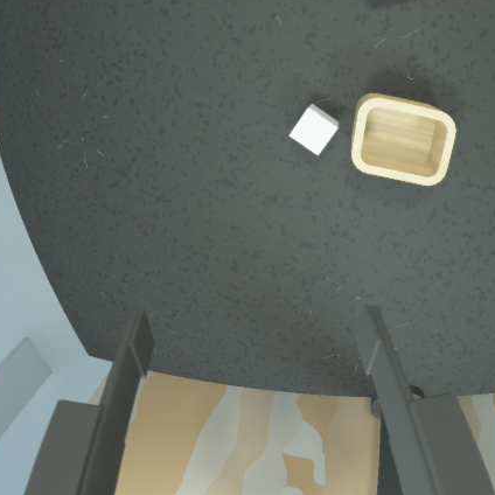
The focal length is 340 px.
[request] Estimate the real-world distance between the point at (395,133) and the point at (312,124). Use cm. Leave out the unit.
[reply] 8.1
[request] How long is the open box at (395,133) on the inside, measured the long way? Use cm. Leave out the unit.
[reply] 7.0
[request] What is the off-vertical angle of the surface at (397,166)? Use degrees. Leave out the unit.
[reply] 1
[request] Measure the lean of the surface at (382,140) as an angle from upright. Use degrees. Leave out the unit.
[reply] 90
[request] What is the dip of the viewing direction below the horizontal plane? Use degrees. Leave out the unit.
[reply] 55
